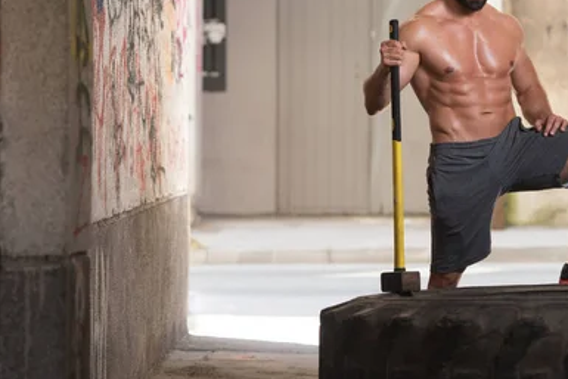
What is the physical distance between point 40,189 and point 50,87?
26 cm

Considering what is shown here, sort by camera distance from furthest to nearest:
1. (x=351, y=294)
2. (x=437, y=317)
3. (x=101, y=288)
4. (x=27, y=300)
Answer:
(x=351, y=294), (x=101, y=288), (x=437, y=317), (x=27, y=300)

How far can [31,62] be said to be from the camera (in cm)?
477

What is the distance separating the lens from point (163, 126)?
367 inches

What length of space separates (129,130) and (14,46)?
2998 millimetres

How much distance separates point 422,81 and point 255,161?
16983 mm

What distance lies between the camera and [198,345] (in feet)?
32.7

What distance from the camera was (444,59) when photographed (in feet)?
24.4

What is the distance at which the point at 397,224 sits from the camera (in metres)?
6.78

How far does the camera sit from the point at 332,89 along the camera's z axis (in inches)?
960

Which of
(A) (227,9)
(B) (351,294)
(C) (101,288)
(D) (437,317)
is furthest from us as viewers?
(A) (227,9)

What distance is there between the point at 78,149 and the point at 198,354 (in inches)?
184

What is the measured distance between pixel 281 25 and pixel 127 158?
1686cm

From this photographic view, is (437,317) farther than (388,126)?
No

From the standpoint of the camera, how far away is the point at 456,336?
5568 mm

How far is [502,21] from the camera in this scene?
757 cm

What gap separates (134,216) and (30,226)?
3004 mm

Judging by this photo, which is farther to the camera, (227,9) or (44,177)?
(227,9)

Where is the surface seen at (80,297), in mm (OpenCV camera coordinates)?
(-529, 280, 4906)

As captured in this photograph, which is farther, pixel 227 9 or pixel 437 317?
pixel 227 9

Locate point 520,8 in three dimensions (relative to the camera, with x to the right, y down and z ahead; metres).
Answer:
(2.71, -2.08, 21.50)

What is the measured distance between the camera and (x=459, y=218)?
7.46 metres

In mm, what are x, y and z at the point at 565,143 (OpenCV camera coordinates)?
(1086, -176, 7227)
